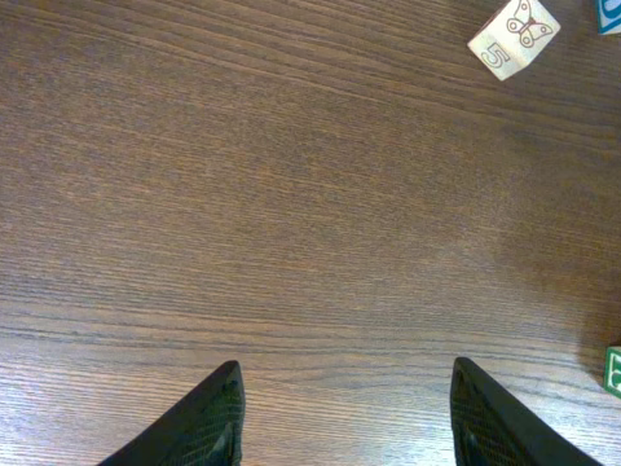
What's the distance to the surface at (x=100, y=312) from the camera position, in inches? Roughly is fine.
Roughly 9 inches from the viewpoint.
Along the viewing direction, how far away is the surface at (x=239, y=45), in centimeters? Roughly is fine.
Looks like 24 centimeters.
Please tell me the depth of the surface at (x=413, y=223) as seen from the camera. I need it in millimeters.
246 millimeters from the camera.
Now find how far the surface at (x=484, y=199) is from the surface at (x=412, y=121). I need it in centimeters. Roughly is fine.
Close to 7 centimeters.
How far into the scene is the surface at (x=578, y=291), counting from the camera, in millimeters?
Roughly 255 millimeters.
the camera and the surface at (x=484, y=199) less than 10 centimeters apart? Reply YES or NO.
NO
